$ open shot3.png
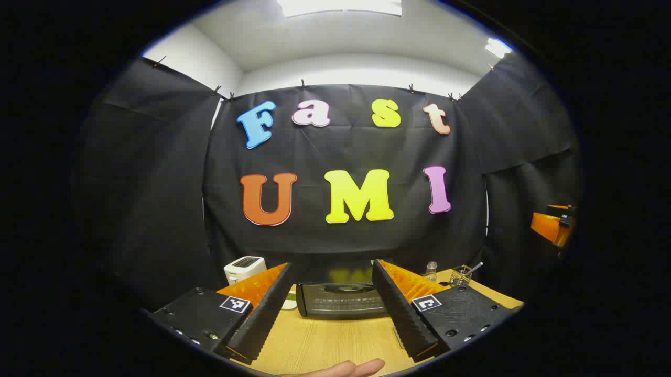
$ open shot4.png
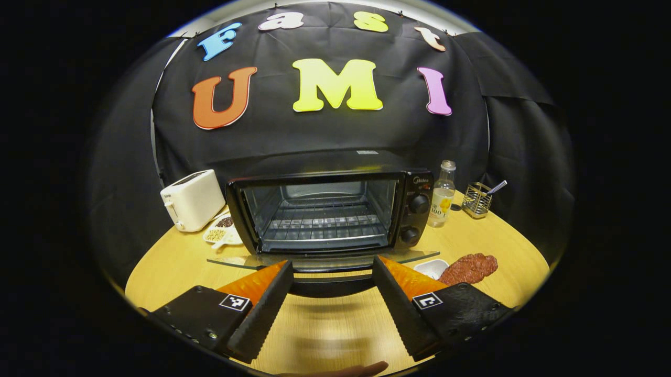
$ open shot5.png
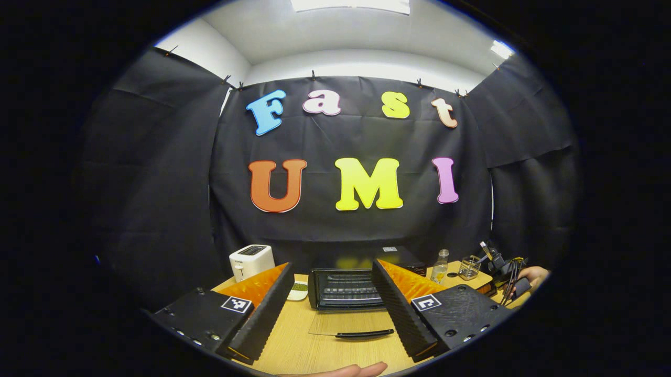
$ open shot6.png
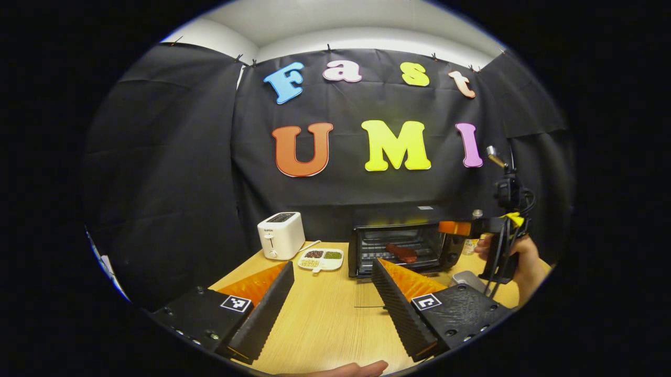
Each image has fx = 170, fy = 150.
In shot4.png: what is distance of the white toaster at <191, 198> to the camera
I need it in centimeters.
33.4
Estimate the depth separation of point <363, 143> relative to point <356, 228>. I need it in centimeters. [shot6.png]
35.5
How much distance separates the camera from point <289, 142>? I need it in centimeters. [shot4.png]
53.2
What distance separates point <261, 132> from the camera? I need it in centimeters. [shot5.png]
81.6
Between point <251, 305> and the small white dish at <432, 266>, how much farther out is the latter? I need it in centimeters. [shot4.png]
14.7
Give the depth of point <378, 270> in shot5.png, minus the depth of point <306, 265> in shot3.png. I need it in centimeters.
-60.7
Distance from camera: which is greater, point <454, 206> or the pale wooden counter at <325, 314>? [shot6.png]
point <454, 206>
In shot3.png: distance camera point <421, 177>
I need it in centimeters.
78.8
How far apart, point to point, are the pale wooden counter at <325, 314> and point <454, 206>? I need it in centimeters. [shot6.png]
78.9
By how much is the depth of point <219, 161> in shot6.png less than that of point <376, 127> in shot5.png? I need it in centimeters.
16.9
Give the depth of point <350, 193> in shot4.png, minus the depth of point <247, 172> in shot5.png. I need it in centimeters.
-33.7
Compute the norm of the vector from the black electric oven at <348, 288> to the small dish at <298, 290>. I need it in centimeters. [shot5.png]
18.6
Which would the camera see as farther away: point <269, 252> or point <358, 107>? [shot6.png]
point <358, 107>
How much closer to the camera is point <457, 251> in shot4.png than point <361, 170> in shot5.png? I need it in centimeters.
53.4
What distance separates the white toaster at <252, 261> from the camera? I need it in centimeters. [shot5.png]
47.7
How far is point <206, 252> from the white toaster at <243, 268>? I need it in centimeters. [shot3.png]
41.3
